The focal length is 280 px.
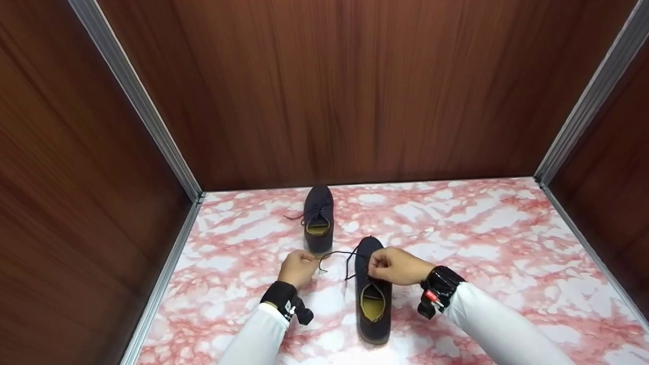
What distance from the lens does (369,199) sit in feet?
3.02

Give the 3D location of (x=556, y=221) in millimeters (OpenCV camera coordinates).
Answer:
(659, 112, 801)

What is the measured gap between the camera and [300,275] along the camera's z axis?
62.3 cm

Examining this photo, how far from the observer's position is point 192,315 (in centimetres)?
69.5

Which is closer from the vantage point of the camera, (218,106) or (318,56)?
(318,56)

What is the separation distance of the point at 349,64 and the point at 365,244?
46.6 cm

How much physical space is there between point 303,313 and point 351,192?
449 mm

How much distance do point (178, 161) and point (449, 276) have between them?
84.0 cm

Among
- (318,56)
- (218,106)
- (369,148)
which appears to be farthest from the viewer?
(369,148)

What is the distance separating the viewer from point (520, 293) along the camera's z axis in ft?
2.18

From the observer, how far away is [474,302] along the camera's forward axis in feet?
1.52

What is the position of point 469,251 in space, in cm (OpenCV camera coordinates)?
(38.9, 18.4, 75.7)

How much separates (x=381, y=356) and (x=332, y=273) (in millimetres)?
220

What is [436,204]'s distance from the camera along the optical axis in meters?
0.88

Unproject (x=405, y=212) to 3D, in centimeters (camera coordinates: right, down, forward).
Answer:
(24.9, 9.1, 87.0)

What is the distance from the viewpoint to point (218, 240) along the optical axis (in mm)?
853

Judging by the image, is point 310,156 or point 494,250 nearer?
point 494,250

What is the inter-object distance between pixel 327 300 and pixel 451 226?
41.5 cm

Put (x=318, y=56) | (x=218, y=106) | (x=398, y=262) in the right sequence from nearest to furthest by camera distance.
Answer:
(x=398, y=262) → (x=318, y=56) → (x=218, y=106)

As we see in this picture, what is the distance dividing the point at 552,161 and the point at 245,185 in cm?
101.1

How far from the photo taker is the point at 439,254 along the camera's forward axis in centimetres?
76.0

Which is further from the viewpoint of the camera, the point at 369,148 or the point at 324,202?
the point at 369,148

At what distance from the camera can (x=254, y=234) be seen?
857 mm
